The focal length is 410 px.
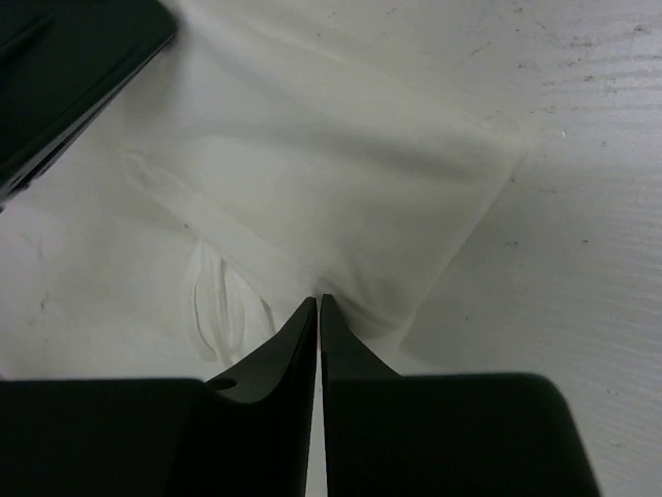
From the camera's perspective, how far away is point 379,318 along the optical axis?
16.1 centimetres

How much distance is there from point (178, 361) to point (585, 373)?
210 millimetres

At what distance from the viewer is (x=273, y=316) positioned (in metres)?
0.193

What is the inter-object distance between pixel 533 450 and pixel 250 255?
172 millimetres

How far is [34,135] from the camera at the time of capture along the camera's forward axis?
12.1cm

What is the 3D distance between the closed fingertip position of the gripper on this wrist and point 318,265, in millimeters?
27

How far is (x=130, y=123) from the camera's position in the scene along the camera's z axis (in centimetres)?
22.2

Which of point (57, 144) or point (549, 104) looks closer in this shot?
point (549, 104)

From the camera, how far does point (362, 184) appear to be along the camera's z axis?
0.155 metres

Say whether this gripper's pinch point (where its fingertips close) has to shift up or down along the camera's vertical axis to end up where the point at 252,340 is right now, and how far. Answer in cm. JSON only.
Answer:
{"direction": "down", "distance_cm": 2.4}

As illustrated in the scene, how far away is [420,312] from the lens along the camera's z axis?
0.153 metres

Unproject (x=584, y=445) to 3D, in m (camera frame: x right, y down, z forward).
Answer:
(0.082, 0.063, 0.131)

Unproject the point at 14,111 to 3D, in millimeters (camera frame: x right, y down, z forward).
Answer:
(-95, -42, 120)

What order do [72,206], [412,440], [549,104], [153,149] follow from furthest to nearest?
[72,206] → [153,149] → [549,104] → [412,440]

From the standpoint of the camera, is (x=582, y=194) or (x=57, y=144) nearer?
(x=582, y=194)

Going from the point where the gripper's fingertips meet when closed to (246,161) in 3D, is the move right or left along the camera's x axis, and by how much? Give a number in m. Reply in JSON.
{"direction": "left", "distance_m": 0.034}

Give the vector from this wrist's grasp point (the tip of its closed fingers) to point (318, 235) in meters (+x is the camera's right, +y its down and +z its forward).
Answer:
(-0.001, -0.026, 0.021)

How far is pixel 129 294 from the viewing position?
25.7 centimetres

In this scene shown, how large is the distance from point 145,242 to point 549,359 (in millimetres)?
213

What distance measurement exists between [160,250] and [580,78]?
0.210 meters

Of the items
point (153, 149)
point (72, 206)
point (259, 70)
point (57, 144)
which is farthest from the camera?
point (72, 206)

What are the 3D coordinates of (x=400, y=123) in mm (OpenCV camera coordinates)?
(23, -44, 140)

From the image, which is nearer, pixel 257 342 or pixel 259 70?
pixel 259 70

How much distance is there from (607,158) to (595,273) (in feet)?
0.109

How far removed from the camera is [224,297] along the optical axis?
208 mm

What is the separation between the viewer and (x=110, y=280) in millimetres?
267

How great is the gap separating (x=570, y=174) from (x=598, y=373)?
6.2 centimetres
